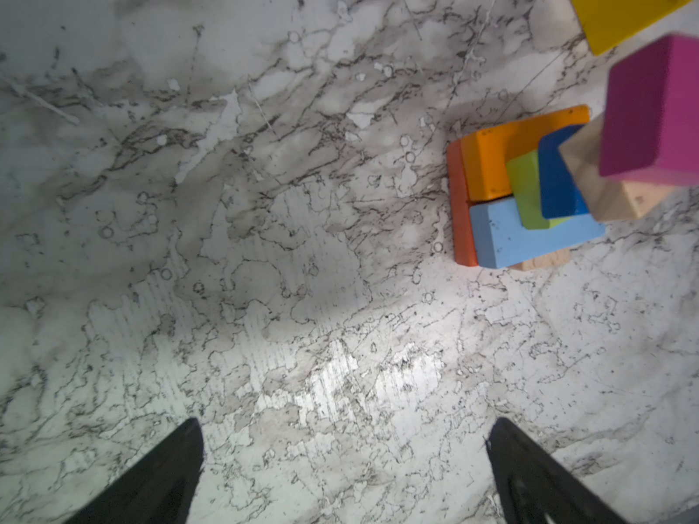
With y measured upward from the image's bottom edge, is the y of the yellow block seen at column 613, row 20 greater than the y of the magenta cube seen at column 677, row 128?
1: no
2: yes
-> 2: yes
Suppose two grippers wait at opposite side edges of the image. Which one, left or right, has the longer reach to the yellow block seen at column 613, row 20?
1: right
2: left
-> 2: left
